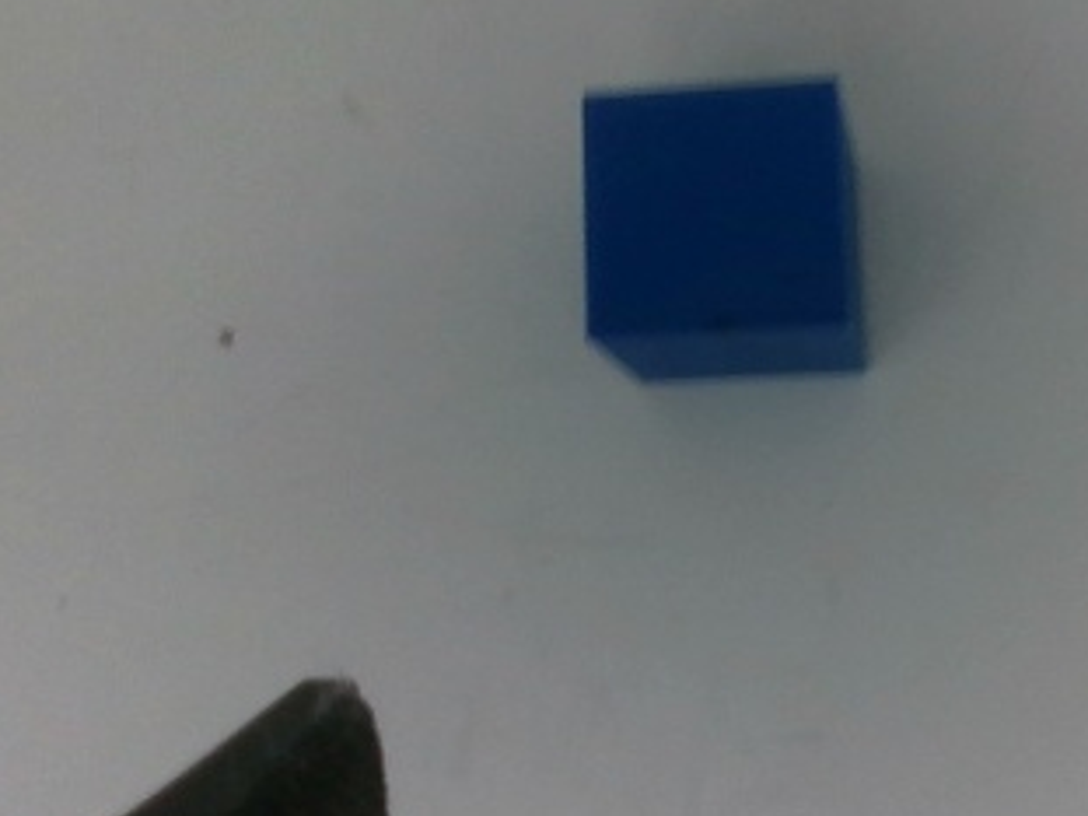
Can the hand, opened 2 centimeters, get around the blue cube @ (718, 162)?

nope

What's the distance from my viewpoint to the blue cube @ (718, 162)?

30.3 centimeters

